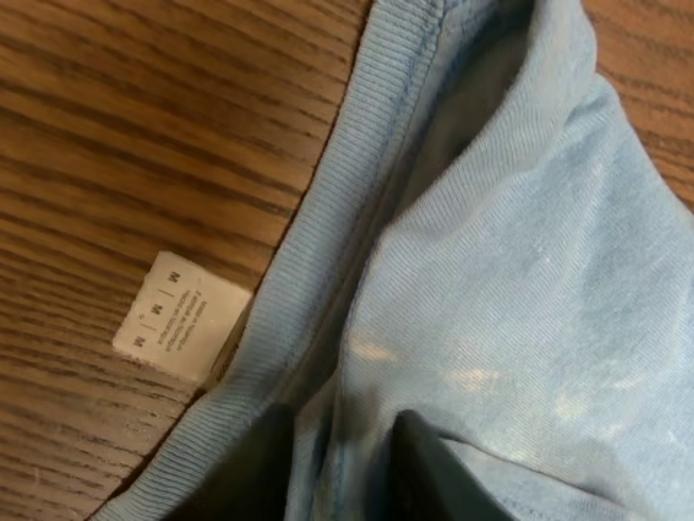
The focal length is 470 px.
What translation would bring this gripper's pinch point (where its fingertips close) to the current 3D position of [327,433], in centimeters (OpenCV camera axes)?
(-0.3, 0.5, 1.0)

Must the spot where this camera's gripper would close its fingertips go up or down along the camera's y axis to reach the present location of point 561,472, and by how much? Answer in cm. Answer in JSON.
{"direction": "down", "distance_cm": 2.3}

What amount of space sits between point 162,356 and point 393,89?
0.08 meters

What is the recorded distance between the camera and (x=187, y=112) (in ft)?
0.34

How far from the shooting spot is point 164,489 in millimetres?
114

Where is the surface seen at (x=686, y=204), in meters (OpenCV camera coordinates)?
(0.092, -0.015, 0.127)

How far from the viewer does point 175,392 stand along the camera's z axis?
11.4cm

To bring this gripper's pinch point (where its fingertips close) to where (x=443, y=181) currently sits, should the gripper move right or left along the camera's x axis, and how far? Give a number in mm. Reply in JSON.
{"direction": "right", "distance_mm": 21}

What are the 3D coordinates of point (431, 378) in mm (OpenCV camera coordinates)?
(20, 28, 111)

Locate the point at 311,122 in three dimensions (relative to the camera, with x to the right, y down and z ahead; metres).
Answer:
(-0.008, -0.032, 0.109)

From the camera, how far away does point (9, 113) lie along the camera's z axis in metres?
0.10

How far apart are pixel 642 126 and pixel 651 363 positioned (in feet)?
0.20

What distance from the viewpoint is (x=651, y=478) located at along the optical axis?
5.14 inches

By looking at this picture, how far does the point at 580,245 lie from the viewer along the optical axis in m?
0.11

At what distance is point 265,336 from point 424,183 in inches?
2.04

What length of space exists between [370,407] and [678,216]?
8.9cm

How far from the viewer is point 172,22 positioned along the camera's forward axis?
0.332ft

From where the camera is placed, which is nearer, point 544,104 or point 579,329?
point 544,104

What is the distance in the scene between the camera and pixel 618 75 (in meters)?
0.12

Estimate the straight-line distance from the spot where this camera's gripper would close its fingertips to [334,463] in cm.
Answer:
1.2

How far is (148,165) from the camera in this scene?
10.5 centimetres

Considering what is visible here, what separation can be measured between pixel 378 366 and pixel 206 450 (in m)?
0.05

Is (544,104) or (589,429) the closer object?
(544,104)

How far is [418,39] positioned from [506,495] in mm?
116
